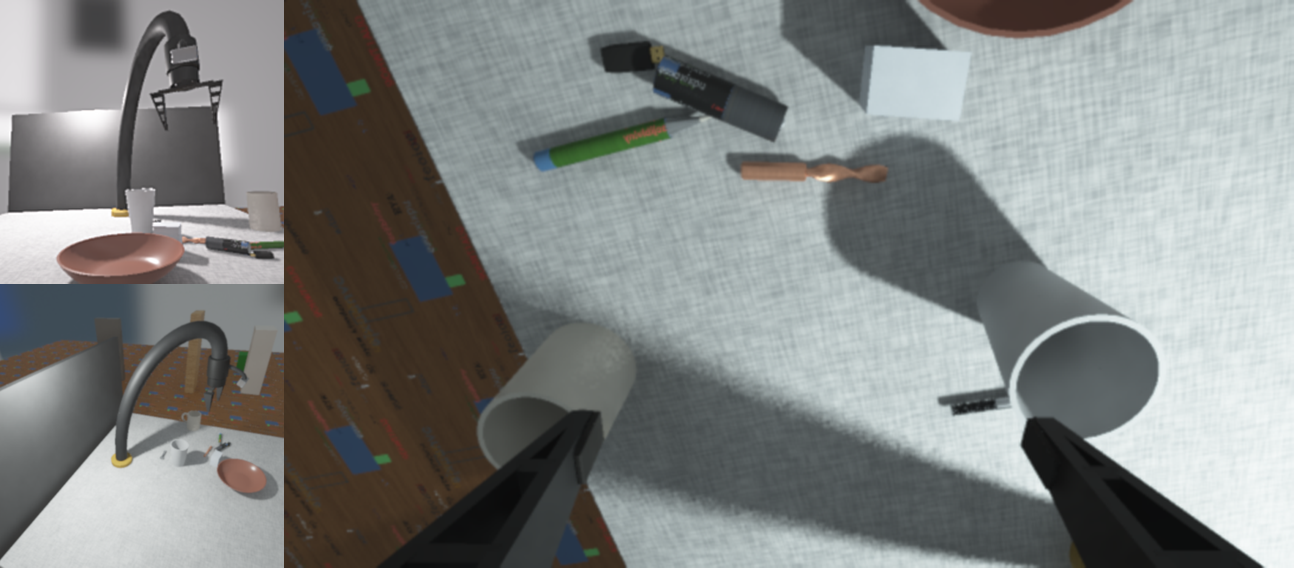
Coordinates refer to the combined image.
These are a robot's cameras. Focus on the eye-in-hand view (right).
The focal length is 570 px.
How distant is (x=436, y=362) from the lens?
1159 mm

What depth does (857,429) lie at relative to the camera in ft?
1.32

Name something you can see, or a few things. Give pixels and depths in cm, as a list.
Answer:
- cup (1073, 362): 32.3 cm
- block (914, 82): 26.8 cm
- battery (719, 98): 29.8 cm
- plug (631, 58): 30.3 cm
- mug (563, 377): 31.8 cm
- marker (613, 142): 31.7 cm

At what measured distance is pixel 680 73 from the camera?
0.29 m

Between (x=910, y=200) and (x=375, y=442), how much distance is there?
1393 mm

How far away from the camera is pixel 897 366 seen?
1.251 ft

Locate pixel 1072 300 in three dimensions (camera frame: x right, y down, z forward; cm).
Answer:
(13.7, 0.8, 27.6)

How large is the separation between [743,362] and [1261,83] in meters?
0.34

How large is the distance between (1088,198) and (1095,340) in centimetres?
8.3

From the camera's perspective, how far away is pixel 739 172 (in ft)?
1.09

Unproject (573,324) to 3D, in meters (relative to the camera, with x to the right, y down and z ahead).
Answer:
(-0.142, 0.026, 0.374)

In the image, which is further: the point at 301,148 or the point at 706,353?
the point at 301,148

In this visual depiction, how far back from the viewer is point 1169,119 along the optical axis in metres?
0.31

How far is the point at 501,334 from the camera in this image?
3.705ft

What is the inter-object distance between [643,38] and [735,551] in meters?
0.38

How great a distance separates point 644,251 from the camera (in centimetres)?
35.5

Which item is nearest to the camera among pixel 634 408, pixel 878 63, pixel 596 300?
pixel 878 63

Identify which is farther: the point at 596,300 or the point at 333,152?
the point at 333,152
